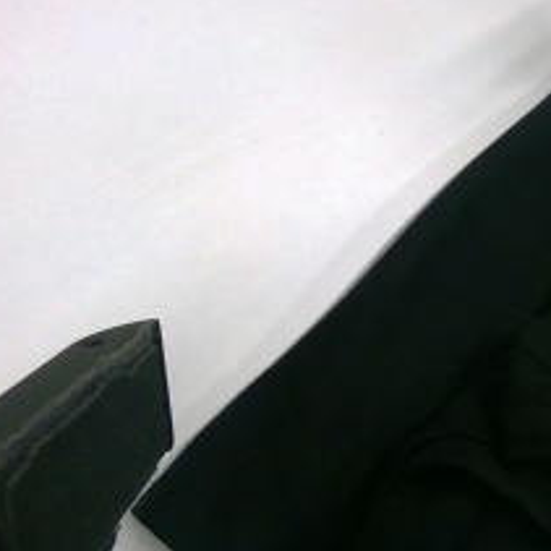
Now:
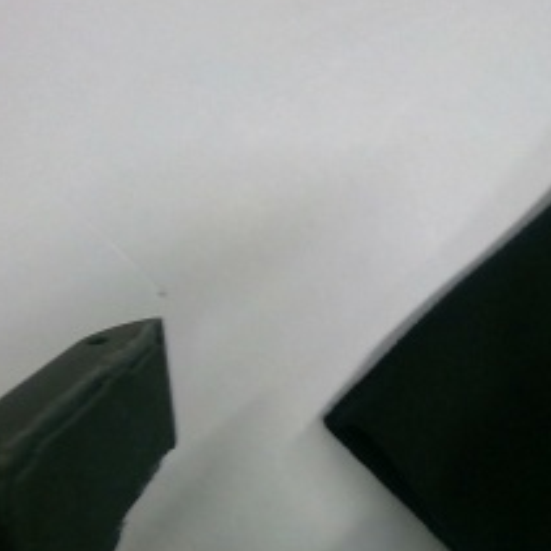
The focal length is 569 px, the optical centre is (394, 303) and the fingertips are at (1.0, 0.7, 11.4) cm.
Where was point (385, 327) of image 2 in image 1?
[184, 434]
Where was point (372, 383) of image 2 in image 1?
[163, 483]
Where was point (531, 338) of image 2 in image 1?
[297, 431]
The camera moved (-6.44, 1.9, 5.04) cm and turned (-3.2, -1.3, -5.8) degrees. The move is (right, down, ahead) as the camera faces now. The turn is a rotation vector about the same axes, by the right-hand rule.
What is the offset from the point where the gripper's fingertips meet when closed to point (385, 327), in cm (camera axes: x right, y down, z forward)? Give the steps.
Match in image 1: (184, 434)
Lens distortion: small
With the camera's turn undone = (184, 434) rotated by (3.2, 1.3, 5.8) degrees = (190, 379)
Parallax in x = 190 − 385 = -195 px
Pixels from centre = 190 − 394 = -204 px
Depth = (focal length × move right − pixels from centre × move ahead) ÷ parallax = (569 × (-6.44) − (-204) × 5.04) ÷ (-195) = (-3664.36 − (-1028.16)) ÷ (-195) = -2636.2 ÷ (-195) = 13.5 cm
Right of the camera = (x − centre x) × depth ÷ focal length = (385 − 394) × 13.5 ÷ 569 = -0.2 cm
Down from the camera = (y − centre y) × depth ÷ focal length = (327 − 303) × 13.5 ÷ 569 = 0.6 cm
Offset = (right, down, depth) − fingertips = (-0.2, 0.6, 13.5) − (1.0, 0.7, 11.4) = (-1.2, -0.1, 2.1) cm
Would the fingertips close on that exact spot? no
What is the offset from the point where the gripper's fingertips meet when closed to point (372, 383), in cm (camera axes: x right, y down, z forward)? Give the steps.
Match in image 1: (163, 483)
Lens distortion: small
With the camera's turn undone = (163, 483) rotated by (3.2, 1.3, 5.8) degrees = (166, 424)
Parallax in x = 166 − 372 = -206 px
Pixels from centre = 166 − 394 = -228 px
Depth = (focal length × move right − pixels from centre × move ahead) ÷ parallax = (569 × (-6.44) − (-228) × 5.04) ÷ (-206) = (-3664.36 − (-1149.12)) ÷ (-206) = -2515.24 ÷ (-206) = 12.2 cm
Right of the camera = (x − centre x) × depth ÷ focal length = (372 − 394) × 12.2 ÷ 569 = -0.5 cm
Down from the camera = (y − centre y) × depth ÷ focal length = (383 − 303) × 12.2 ÷ 569 = 1.7 cm
Offset = (right, down, depth) − fingertips = (-0.5, 1.7, 12.2) − (1.0, 0.7, 11.4) = (-1.5, 1.0, 0.8) cm
Would the fingertips close on that exact spot? maybe
